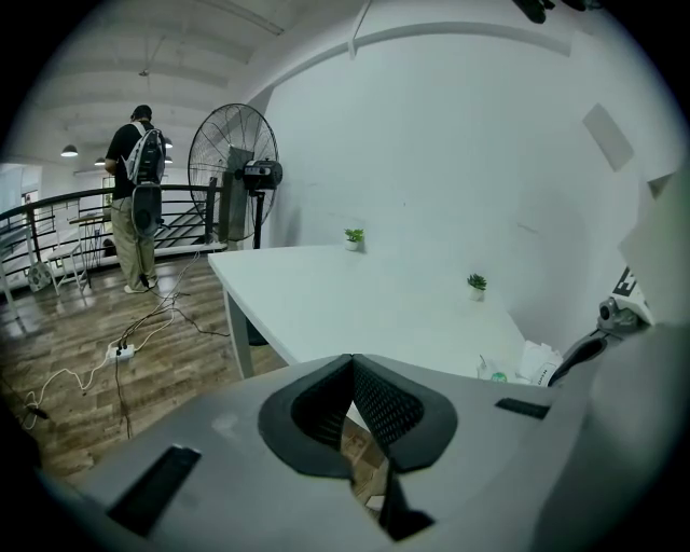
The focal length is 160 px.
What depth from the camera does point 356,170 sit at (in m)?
0.70

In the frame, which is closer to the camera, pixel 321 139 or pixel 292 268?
pixel 292 268

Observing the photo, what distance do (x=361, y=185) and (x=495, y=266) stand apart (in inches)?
25.49

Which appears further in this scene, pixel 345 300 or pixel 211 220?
pixel 211 220

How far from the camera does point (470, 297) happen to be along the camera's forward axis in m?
0.48

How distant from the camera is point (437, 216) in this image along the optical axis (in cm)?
55.1

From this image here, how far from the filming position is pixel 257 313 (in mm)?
211

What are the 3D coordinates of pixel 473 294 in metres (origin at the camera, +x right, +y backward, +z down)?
(0.421, -0.468, 0.061)

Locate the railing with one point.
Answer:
(181,189)

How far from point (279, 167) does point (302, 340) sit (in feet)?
2.99

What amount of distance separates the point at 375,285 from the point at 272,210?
1.11 meters

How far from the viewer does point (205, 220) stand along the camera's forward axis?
203.5 centimetres

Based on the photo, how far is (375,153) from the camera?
2.068ft

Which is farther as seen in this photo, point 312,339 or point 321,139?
point 321,139

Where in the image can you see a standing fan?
(233, 166)

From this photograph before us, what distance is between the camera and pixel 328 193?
32.06 inches

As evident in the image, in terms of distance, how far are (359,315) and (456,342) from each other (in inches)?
7.12

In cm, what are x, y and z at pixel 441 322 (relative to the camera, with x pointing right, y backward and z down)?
(19.0, -30.1, 9.5)

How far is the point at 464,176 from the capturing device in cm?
46.4
